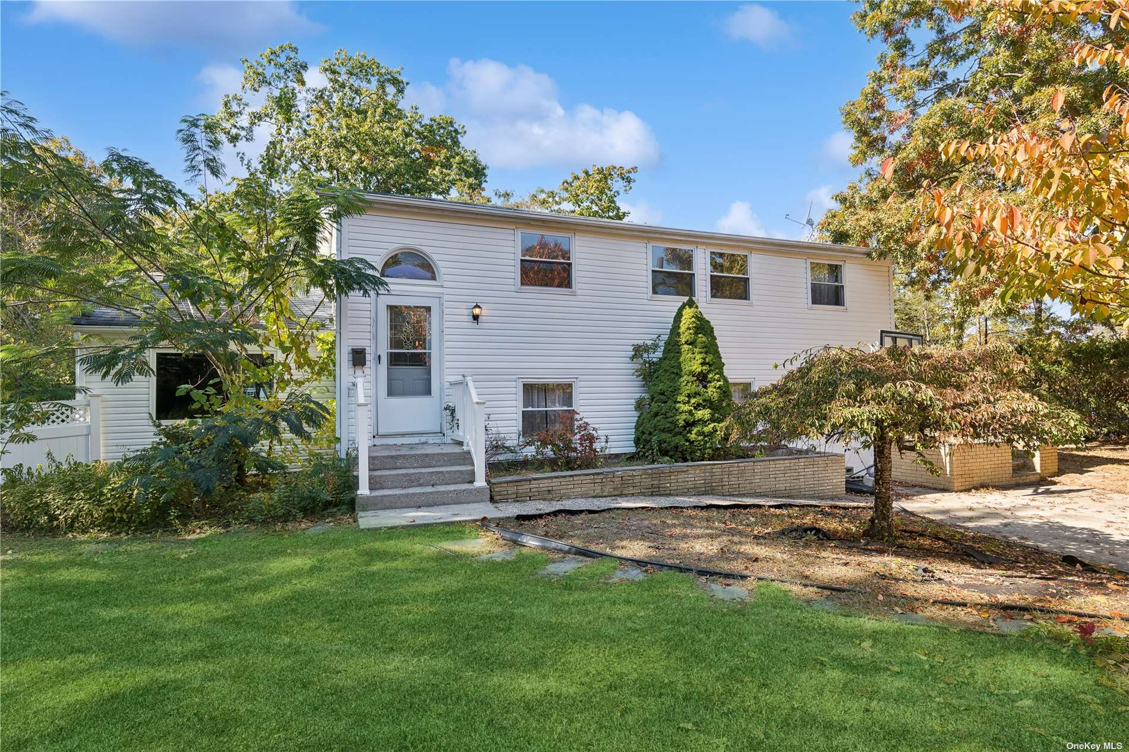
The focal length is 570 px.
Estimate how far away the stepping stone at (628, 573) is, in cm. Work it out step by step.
Edges: (612, 576), (647, 574)
Actual span ~ 28.7 cm
Span in pixels = sqrt((647 - 612)**2 + (576 - 574)**2) = 35 px
Depth = focal length * actual span / span in pixels = 570 * 28.7 / 35 = 467.4 cm
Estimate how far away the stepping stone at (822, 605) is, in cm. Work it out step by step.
Edges: (810, 601), (840, 609)
Actual span ~ 21.8 cm
Span in pixels = sqrt((840 - 810)**2 + (609 - 601)**2) = 31 px
Depth = focal length * actual span / span in pixels = 570 * 21.8 / 31 = 400.8 cm
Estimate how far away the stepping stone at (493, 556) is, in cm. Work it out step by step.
Edges: (477, 557), (514, 554)
Actual span ~ 34.6 cm
Span in pixels = sqrt((514 - 477)**2 + (557 - 554)**2) = 37 px
Depth = focal length * actual span / span in pixels = 570 * 34.6 / 37 = 533.0 cm
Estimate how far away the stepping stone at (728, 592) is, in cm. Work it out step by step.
Edges: (707, 589), (749, 595)
Actual span ~ 30.7 cm
Span in pixels = sqrt((749 - 707)**2 + (595 - 589)**2) = 42 px
Depth = focal length * actual span / span in pixels = 570 * 30.7 / 42 = 416.6 cm
